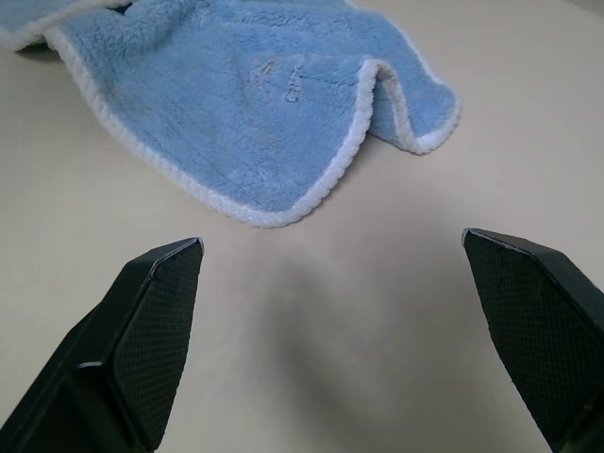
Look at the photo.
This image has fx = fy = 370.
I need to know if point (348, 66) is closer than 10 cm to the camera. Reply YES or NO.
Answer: NO
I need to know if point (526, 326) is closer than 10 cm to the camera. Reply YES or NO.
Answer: YES
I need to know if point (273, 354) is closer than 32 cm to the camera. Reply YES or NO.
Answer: YES
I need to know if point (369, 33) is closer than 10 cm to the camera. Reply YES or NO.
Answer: NO
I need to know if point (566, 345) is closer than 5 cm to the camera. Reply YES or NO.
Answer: NO
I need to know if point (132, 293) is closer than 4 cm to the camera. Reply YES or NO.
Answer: NO
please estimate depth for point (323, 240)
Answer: 18.0 cm
